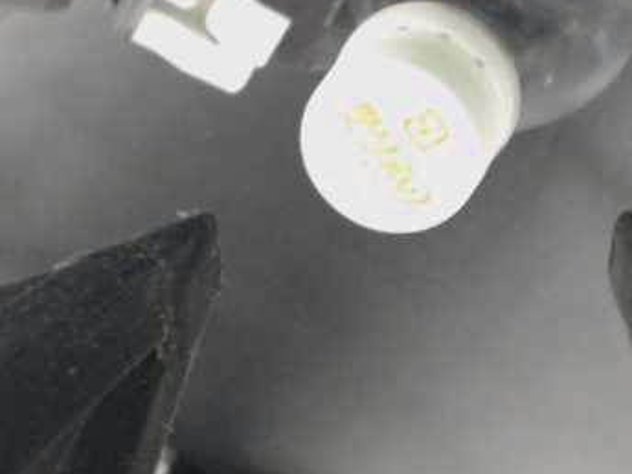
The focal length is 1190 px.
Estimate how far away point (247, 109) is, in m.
0.42
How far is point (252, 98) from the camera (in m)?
0.41
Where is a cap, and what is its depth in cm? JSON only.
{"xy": [408, 122], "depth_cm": 19.4}
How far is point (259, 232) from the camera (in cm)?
44.0
